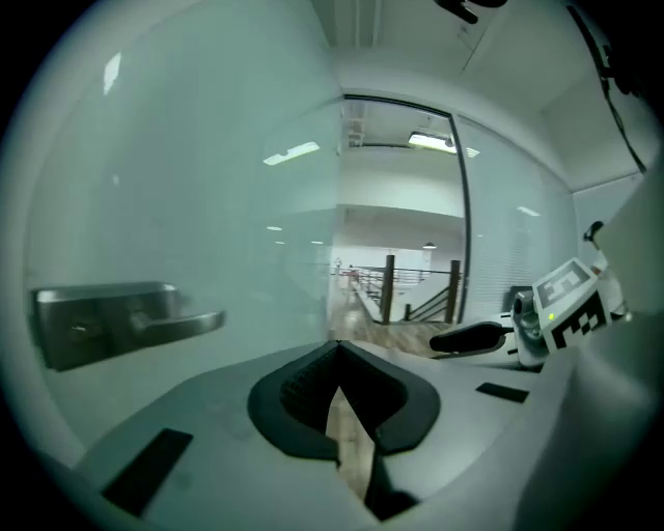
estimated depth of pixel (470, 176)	77.4 centimeters
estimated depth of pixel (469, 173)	77.5 centimeters
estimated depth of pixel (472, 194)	78.8 centimeters
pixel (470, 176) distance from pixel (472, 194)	12.7 centimeters
